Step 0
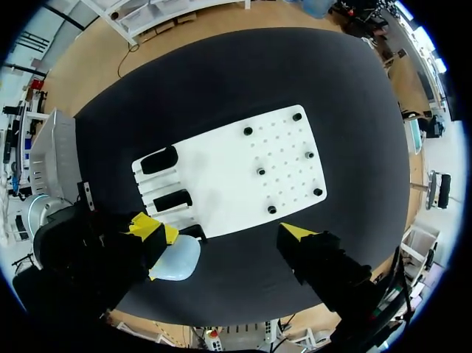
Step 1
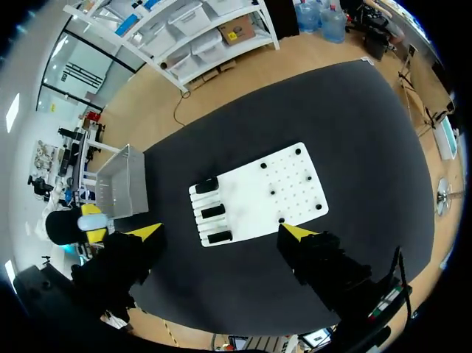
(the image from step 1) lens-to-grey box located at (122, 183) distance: 57 cm.
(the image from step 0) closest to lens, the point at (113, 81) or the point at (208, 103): The point at (208, 103).
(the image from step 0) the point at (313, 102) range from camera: 21 cm.
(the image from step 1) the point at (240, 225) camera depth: 32 cm.
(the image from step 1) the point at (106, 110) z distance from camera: 288 cm.
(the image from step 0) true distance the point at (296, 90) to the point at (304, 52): 10 cm.
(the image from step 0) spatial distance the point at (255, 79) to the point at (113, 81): 152 cm.
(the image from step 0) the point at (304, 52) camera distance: 20 cm.
